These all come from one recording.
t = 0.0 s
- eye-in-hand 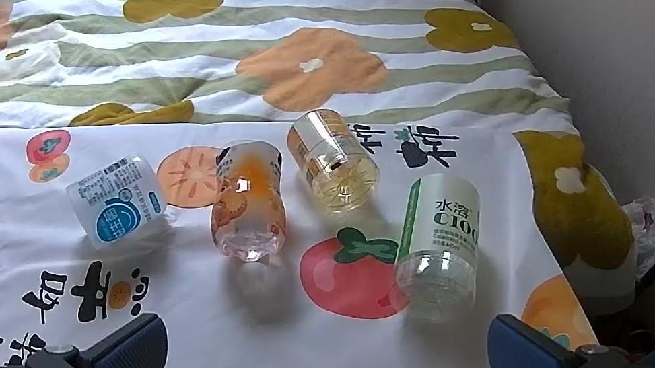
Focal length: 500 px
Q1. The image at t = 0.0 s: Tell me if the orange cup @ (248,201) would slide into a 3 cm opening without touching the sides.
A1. no

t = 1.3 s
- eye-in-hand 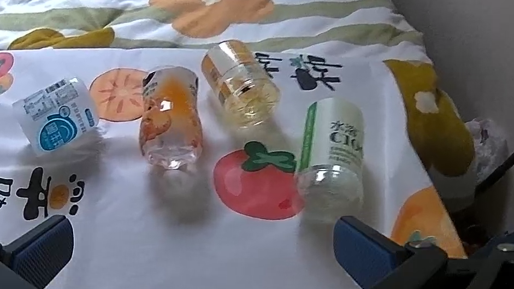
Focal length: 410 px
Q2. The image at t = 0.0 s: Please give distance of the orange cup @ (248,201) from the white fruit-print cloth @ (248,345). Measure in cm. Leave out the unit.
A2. 11

